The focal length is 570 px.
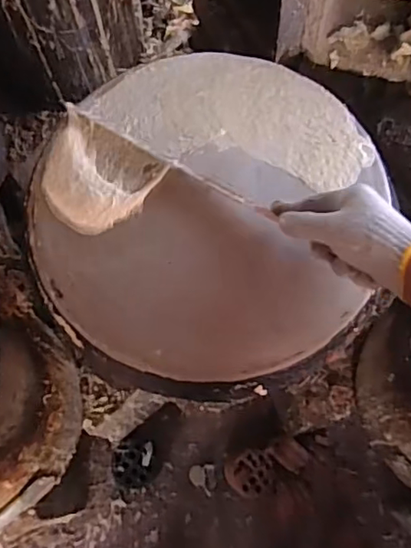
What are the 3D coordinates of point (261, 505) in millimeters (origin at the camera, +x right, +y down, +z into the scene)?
(121, 493, 1295)

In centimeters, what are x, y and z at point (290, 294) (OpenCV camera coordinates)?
(8.0, 1.7, 54.8)

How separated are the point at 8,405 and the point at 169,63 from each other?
43.0 centimetres

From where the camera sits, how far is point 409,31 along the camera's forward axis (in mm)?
735

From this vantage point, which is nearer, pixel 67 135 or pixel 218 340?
pixel 218 340

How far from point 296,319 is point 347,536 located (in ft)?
3.046

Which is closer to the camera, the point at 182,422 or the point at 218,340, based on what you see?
the point at 218,340

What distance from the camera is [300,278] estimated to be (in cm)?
54.6

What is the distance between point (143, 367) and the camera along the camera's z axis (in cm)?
54.5

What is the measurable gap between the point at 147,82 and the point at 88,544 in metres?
1.044

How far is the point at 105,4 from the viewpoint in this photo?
1.139 m

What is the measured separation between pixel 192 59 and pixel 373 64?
0.275m

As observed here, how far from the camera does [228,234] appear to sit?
55.3 centimetres

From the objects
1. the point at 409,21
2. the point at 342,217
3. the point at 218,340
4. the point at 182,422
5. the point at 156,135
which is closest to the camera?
the point at 342,217

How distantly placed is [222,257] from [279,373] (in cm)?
12.1

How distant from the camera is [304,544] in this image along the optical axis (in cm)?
128.7

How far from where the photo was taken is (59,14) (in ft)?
3.517

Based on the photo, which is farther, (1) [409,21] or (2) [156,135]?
(1) [409,21]

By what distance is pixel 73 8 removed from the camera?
1.079m

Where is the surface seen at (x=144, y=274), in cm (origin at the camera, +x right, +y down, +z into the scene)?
(-6.1, -0.2, 56.6)

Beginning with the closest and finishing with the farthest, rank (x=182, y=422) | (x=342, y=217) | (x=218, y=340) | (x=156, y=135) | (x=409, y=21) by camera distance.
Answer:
(x=342, y=217)
(x=218, y=340)
(x=156, y=135)
(x=409, y=21)
(x=182, y=422)

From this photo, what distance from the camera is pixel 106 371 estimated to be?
554 millimetres

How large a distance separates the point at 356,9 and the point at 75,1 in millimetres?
572
